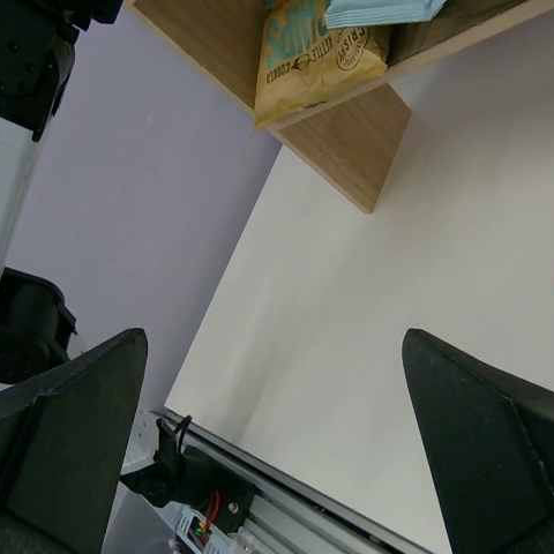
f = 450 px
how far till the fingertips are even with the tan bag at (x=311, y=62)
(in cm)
38.8 cm.
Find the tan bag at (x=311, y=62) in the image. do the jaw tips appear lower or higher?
In the image, the jaw tips appear lower than the tan bag at (x=311, y=62).
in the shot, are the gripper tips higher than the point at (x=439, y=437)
Yes.
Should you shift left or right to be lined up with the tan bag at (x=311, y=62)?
My answer: right.
